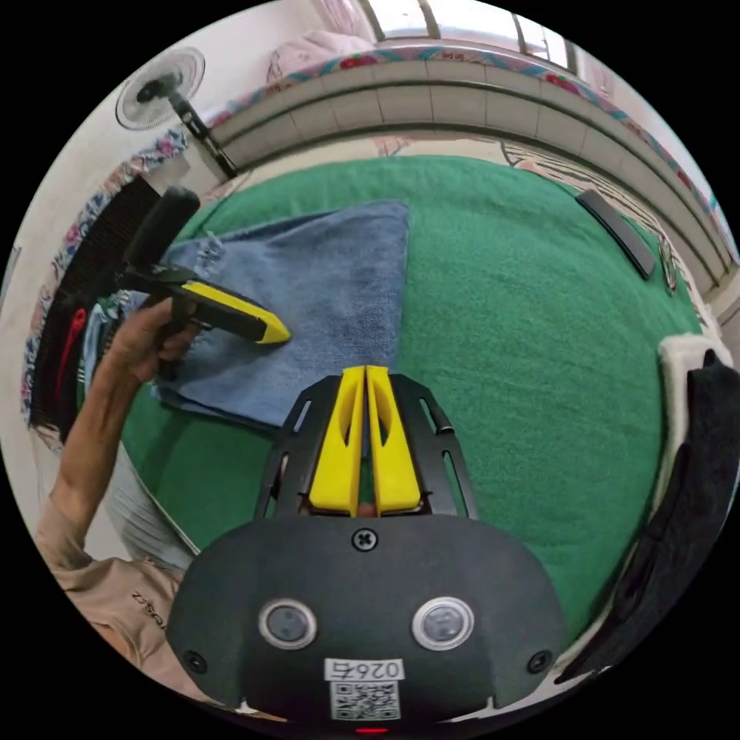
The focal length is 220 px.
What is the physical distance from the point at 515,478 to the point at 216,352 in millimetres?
350

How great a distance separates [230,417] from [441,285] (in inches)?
10.63

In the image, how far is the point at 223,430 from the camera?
218 millimetres

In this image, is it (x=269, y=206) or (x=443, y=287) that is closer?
(x=443, y=287)

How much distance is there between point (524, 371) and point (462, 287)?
0.336 ft

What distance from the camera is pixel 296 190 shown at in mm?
334

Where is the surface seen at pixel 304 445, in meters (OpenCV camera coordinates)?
(-0.025, 0.026, 0.079)

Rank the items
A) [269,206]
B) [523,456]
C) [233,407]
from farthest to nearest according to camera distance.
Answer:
[269,206], [233,407], [523,456]

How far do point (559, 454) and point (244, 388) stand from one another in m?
0.318

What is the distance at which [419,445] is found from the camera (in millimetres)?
78

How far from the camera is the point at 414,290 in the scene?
0.211 m

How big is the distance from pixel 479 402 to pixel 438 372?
0.044 meters

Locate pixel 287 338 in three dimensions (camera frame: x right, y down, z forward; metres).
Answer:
(-0.086, -0.040, 0.213)

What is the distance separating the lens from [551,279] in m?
0.179

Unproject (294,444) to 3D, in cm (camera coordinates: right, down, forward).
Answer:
(-2.9, 2.6, 7.9)

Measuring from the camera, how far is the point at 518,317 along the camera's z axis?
179mm

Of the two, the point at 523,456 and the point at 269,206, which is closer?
the point at 523,456

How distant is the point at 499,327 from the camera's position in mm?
181

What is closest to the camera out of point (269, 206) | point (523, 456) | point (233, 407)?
point (523, 456)

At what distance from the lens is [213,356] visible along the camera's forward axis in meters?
0.234

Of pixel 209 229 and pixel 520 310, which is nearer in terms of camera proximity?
pixel 520 310

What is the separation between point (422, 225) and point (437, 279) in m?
0.094

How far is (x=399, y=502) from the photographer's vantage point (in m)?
0.061
